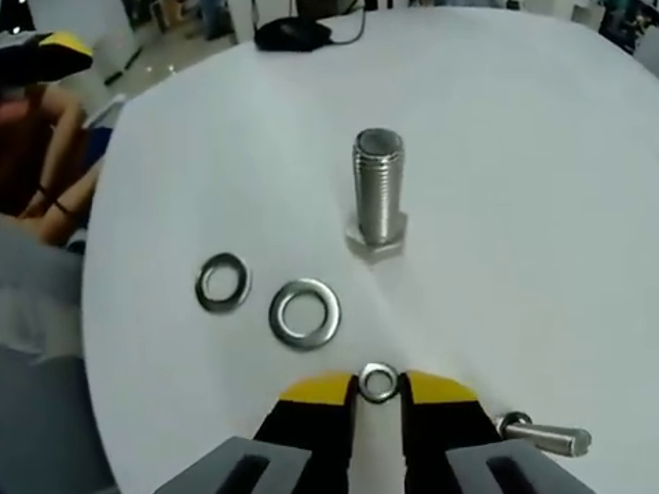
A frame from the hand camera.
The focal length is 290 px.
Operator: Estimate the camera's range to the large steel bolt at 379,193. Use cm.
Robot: 11.5cm
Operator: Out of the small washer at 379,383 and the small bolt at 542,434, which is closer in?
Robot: the small bolt
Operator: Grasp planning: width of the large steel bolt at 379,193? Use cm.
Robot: 1.8cm
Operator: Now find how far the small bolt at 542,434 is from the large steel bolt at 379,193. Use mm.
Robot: 114mm
